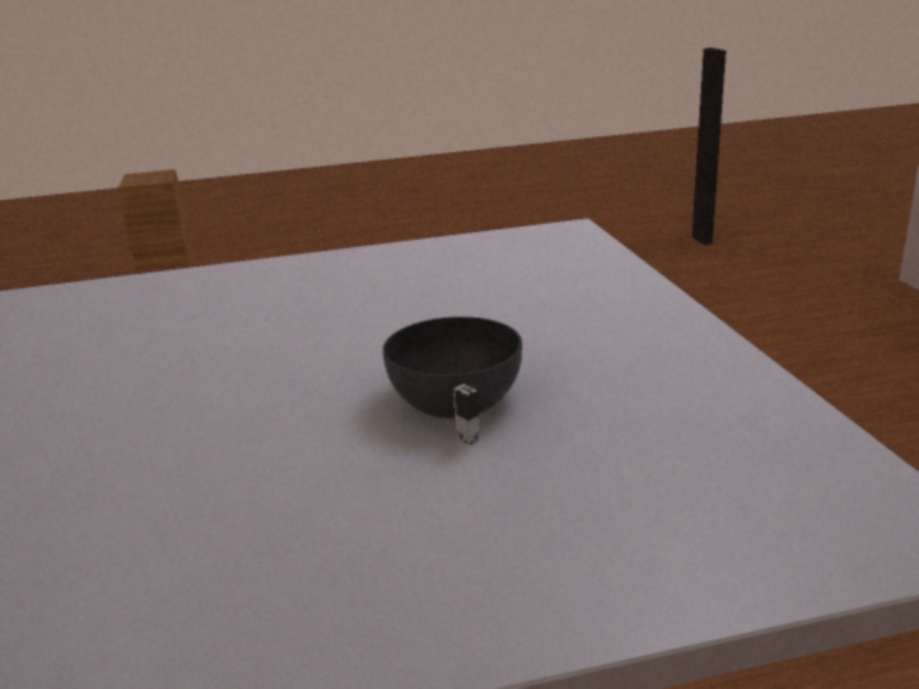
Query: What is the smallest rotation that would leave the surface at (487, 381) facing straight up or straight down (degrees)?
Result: 85
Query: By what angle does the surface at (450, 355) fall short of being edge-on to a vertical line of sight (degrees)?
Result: 31
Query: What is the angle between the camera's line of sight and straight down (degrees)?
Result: 65
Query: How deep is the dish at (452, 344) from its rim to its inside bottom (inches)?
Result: 2.1
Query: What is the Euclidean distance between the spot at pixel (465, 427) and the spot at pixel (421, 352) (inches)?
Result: 5.5
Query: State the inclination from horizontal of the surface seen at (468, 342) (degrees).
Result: 72
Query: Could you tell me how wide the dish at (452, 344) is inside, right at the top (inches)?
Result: 4.9
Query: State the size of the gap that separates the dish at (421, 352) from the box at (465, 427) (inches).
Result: 0.2
